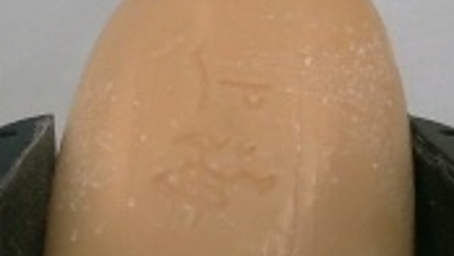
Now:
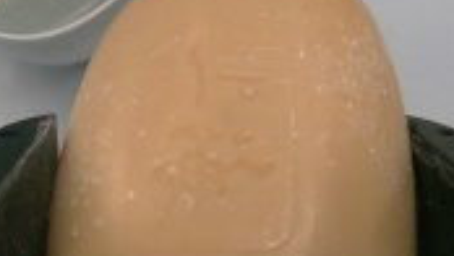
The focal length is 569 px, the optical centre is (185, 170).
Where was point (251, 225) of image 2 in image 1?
moved
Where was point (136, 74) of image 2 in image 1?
moved
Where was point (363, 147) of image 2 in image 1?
moved
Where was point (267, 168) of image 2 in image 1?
moved
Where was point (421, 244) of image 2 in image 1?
on the gripper
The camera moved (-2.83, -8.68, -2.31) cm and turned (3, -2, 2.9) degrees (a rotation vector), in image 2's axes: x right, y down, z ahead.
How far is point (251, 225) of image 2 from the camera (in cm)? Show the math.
Same point in image 1: it moved, so can't triangulate
Estimated depth ≈ 7.7 cm
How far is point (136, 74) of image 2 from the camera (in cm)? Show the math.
Same point in image 1: it moved, so can't triangulate
Estimated depth ≈ 9.3 cm
